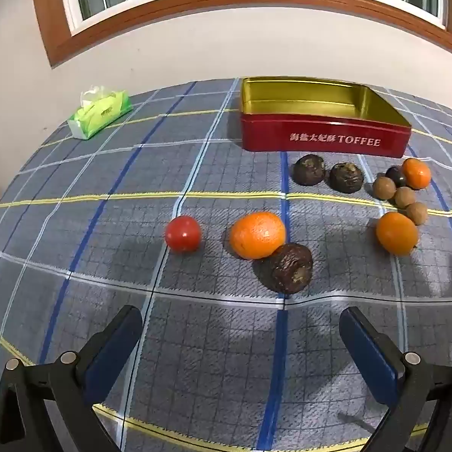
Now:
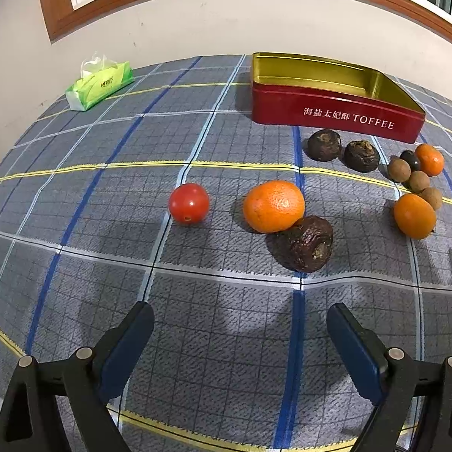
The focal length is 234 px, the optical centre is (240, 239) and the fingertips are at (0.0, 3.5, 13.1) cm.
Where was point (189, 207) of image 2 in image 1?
[182, 238]
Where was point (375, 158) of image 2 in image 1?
[358, 179]
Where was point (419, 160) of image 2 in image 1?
[404, 175]
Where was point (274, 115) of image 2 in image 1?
[262, 143]
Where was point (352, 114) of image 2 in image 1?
[337, 136]
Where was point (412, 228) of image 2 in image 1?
[394, 246]
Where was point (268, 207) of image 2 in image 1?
[250, 237]
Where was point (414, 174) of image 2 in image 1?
[399, 190]
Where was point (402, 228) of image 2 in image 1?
[385, 246]
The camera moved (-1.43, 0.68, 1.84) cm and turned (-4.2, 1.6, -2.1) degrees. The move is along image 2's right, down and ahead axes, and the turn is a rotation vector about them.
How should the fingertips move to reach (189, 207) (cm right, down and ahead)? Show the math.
In image 1: (182, 238)
Lens distortion: small
Corrected for the turn = (182, 238) rotated by (4.2, -1.6, 2.1) degrees = (175, 218)
Disparity in x = 175 - 189 = -14 px
Pixels from centre = 175 - 240 = -65 px
Depth = (focal length × move right - pixels from centre × move ahead) / disparity = (234 × (-1.43) - (-65) × 1.84) / (-14) = (-334.62 - (-119.6)) / (-14) = -215.02 / (-14) = 15.4 cm
Right of the camera = (x - centre x) × depth / focal length = (189 - 240) × 15.4 / 234 = -3.4 cm
Down from the camera = (y - centre y) × depth / focal length = (207 - 239) × 15.4 / 234 = -2.1 cm
Offset = (right, down, depth) - fingertips = (-3.4, -2.1, 15.4) - (0.0, 3.5, 13.1) = (-3.4, -5.6, 2.3) cm
Between the fingers? no
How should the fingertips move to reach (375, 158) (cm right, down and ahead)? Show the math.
In image 1: (358, 179)
Lens distortion: too large to triangulate
Estimated depth ≈ 18.7 cm
Right of the camera ≈ 12.9 cm
Down from the camera ≈ -7.7 cm
Offset = (right, down, depth) - fingertips = (12.9, -7.7, 18.7) - (0.0, 3.5, 13.1) = (12.9, -11.2, 5.6) cm
Between the fingers? no
